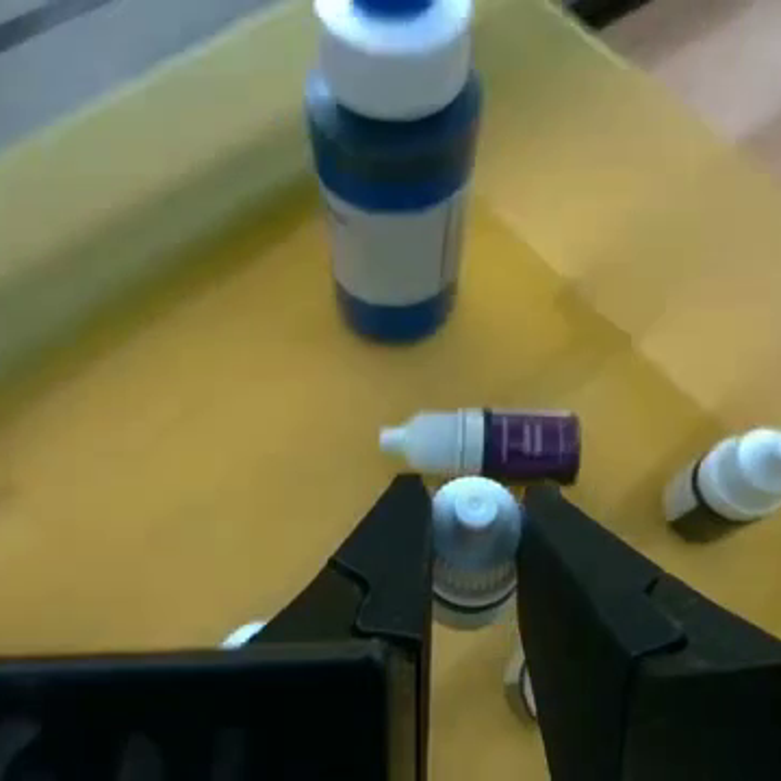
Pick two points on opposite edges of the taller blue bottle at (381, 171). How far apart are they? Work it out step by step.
Physical size ~ 3.2 cm
Edges: (315, 171), (471, 171)
Size in pixels = 471 - 315 = 156 px
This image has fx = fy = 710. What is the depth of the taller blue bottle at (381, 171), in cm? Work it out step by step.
Depth = focal length * physical size / size in pixels = 710 * 3.2 / 156 = 14.6 cm
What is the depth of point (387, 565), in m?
0.075
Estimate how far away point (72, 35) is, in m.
0.240
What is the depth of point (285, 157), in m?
0.198
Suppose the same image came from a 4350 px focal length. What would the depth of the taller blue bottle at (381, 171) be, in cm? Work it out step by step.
Depth = focal length * physical size / size in pixels = 4350 * 3.2 / 156 = 89.2 cm
